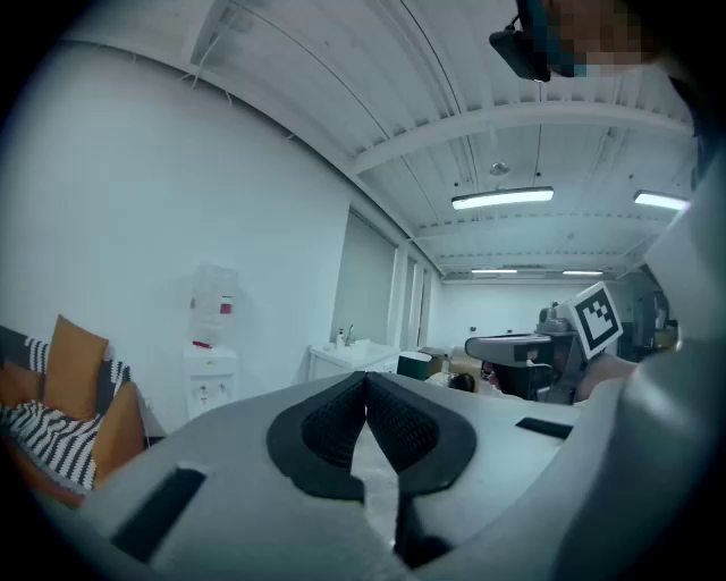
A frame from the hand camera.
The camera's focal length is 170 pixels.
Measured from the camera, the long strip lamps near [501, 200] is 144cm away.
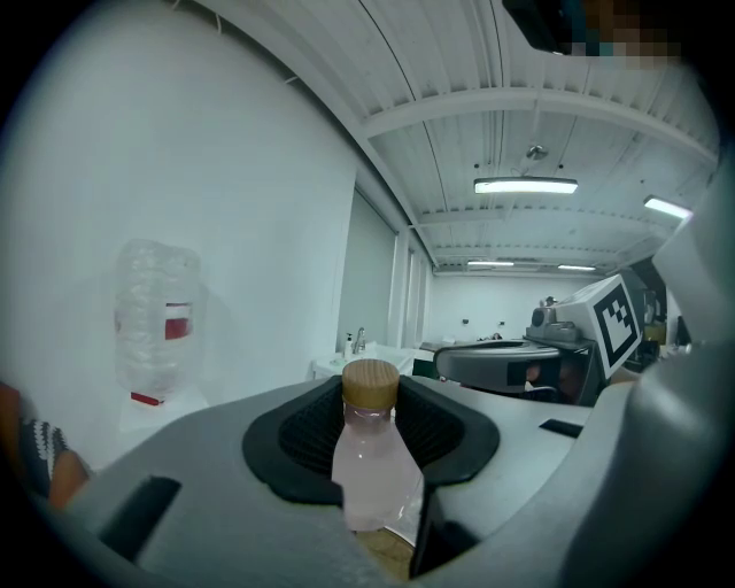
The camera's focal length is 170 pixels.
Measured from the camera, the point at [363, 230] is 195cm away.
